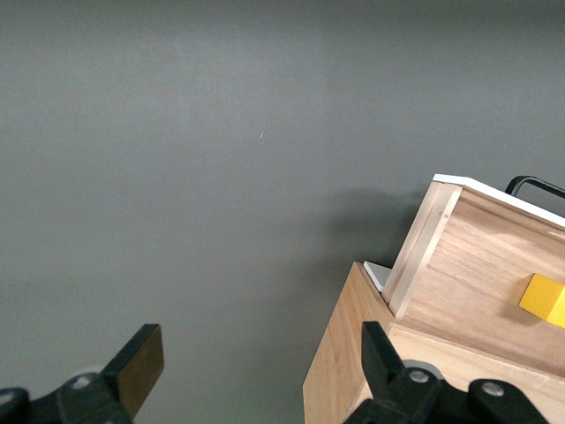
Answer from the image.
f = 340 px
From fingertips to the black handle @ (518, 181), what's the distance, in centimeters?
38.5
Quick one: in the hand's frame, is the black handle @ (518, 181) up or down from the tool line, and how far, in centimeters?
up 8.2
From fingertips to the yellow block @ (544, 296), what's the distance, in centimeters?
43.1
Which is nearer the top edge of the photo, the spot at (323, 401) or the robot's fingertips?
the robot's fingertips
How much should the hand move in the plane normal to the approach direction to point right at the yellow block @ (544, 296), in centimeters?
right 33.8, then down 6.3
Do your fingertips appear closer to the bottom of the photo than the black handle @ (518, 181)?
yes
